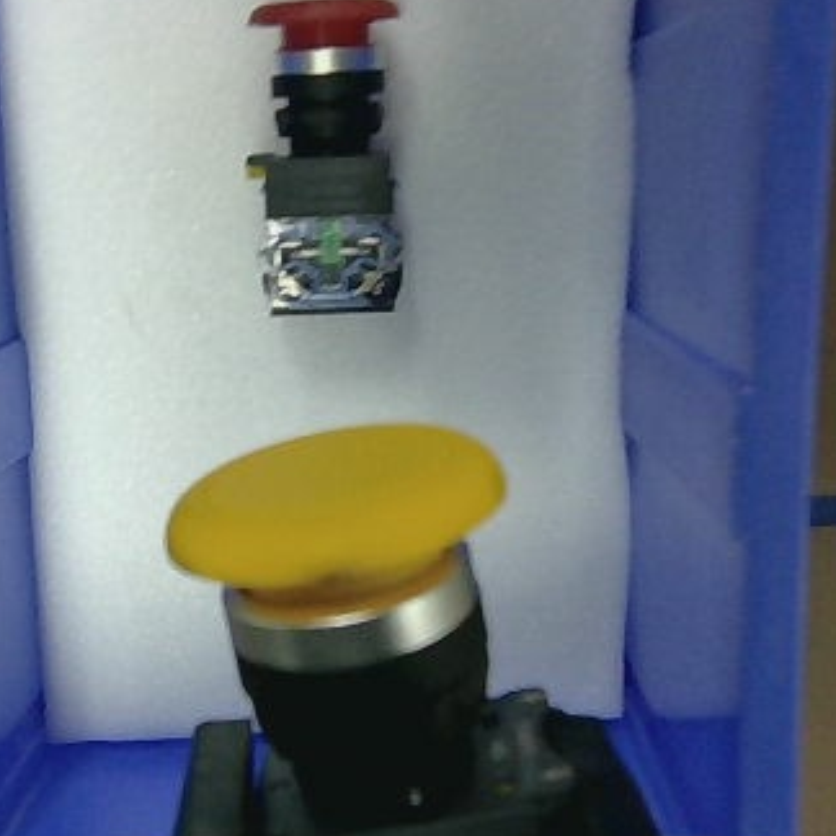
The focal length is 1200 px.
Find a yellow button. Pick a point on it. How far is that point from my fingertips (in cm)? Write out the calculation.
Where the fingertips would meet: pixel (414, 787), depth ≈ 16.0 cm
Yellow button: pixel (334, 509), depth ≈ 14.2 cm
Ahead = object depth - fingertip depth = 14.2 - 16.0 = -1.8 cm
Right of the fingertips ≈ -1.1 cm
Down from the fingertips ≈ -4.0 cm
Straight-line distance = sqrt(ahead^2 + right^2 + down^2) = sqrt((-1.8)^2 + (-1.1)^2 + (-4.0)^2) = 4.5 cm
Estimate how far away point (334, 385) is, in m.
0.342
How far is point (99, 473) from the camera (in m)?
0.350
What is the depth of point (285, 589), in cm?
14.0
